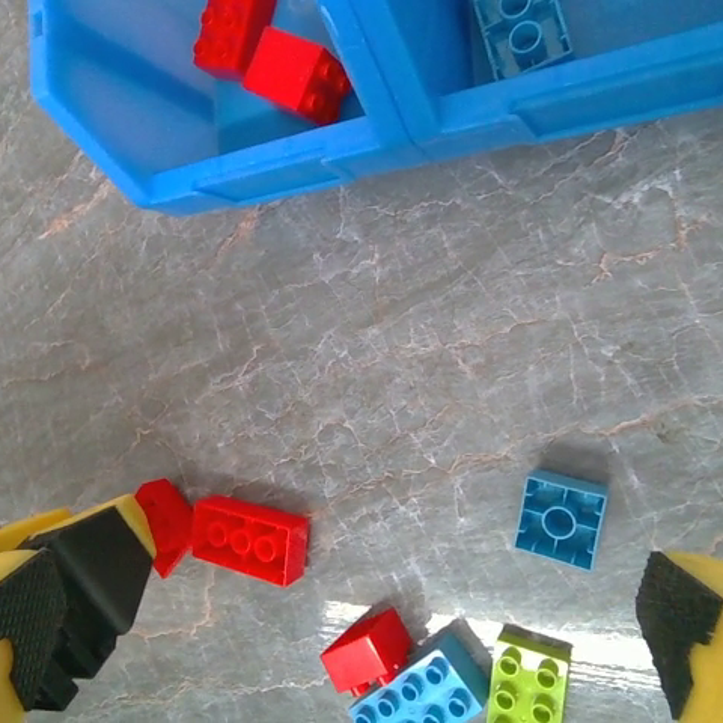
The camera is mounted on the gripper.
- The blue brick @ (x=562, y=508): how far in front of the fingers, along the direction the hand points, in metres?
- 0.119m
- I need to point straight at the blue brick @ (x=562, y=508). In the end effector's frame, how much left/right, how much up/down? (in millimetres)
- right by 88mm, down by 88mm
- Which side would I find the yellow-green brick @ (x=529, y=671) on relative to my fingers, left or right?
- right
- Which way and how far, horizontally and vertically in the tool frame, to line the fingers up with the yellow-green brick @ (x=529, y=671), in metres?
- right by 0.080m, down by 0.166m
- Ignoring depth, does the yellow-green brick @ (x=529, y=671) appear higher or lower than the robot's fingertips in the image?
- lower
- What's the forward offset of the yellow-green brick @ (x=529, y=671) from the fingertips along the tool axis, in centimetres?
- 10.3cm
